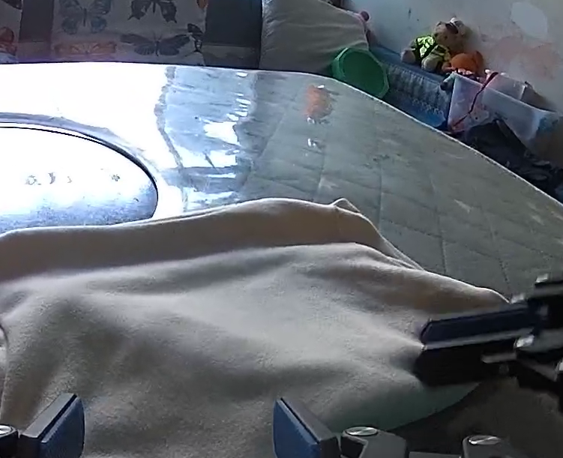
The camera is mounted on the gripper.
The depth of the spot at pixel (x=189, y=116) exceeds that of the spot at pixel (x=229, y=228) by 25 centimeters.
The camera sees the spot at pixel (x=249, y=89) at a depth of 71 centimeters.
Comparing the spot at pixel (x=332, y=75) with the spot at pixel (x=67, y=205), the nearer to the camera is the spot at pixel (x=67, y=205).
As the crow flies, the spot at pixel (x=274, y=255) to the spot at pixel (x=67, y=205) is 14 centimeters.
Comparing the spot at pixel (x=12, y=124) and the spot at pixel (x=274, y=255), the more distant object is the spot at pixel (x=12, y=124).
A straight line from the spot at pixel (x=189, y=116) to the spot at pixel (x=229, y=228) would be 28 centimeters long.
